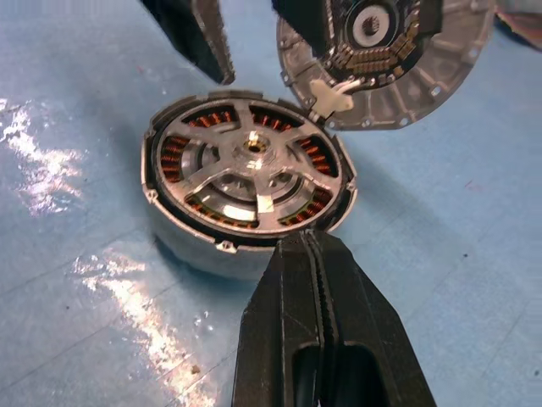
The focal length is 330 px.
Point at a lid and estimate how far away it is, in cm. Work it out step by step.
Pixel: (378, 72)
Edges: (281, 64), (473, 64)
Size in pixels = 473 − 281 = 192 px
True size ≈ 8.8 cm
Distance = focal length × true size / size in pixels = 330 × 8.8 / 192 = 15.1 cm
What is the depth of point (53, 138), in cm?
18.0
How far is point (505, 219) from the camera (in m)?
0.21
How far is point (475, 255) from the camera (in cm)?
18.7
